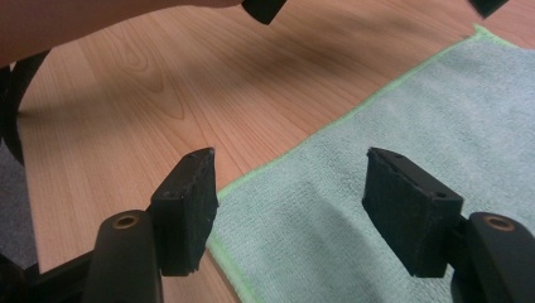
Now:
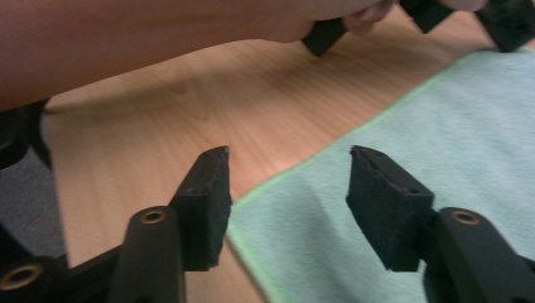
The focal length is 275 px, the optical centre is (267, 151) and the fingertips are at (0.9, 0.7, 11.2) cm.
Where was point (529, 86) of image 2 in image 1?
[497, 80]
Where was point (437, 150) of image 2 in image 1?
[408, 144]
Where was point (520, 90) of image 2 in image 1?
[490, 83]
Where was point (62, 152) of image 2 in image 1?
[35, 153]
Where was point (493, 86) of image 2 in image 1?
[466, 80]
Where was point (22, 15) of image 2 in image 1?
out of view
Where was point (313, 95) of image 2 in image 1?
[289, 91]
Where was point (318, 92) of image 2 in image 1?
[294, 89]
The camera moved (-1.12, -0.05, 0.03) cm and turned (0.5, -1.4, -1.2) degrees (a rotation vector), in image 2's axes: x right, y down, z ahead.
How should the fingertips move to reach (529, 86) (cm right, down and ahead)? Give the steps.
Same point in image 1: (497, 80)
Lens distortion: small
Without the rotation = (497, 80) rotated by (-0.5, 1.4, 1.2) degrees = (510, 86)
Shift in x = 510 − 529 = -19 px
Pixels from centre = 510 − 267 = 243 px
Depth = (focal length × move right − pixels from centre × move ahead) / shift = (275 × (-1.12) − 243 × 0.03) / (-19) = (-308 − 7.29) / (-19) = -315.29 / (-19) = 16.6 cm
Right of the camera = (x − centre x) × depth / focal length = (529 − 267) × 16.6 / 275 = 15.8 cm
Down from the camera = (y − centre y) × depth / focal length = (86 − 151) × 16.6 / 275 = -3.9 cm
Offset = (right, down, depth) − fingertips = (15.8, -3.9, 16.6) − (0.9, 0.7, 11.2) = (14.9, -4.6, 5.4) cm
Between the fingers? no
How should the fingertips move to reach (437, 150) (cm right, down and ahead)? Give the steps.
Same point in image 1: (408, 144)
Lens distortion: small
Without the rotation = (408, 144) rotated by (-0.5, 1.4, 1.2) degrees = (417, 149)
Shift in x = 417 − 437 = -20 px
Pixels from centre = 417 − 267 = 150 px
Depth = (focal length × move right − pixels from centre × move ahead) / shift = (275 × (-1.12) − 150 × 0.03) / (-20) = (-308 − 4.5) / (-20) = -312.5 / (-20) = 15.6 cm
Right of the camera = (x − centre x) × depth / focal length = (437 − 267) × 15.6 / 275 = 9.6 cm
Down from the camera = (y − centre y) × depth / focal length = (150 − 151) × 15.6 / 275 = -0.1 cm
Offset = (right, down, depth) − fingertips = (9.6, -0.1, 15.6) − (0.9, 0.7, 11.2) = (8.7, -0.8, 4.4) cm
Between the fingers? no
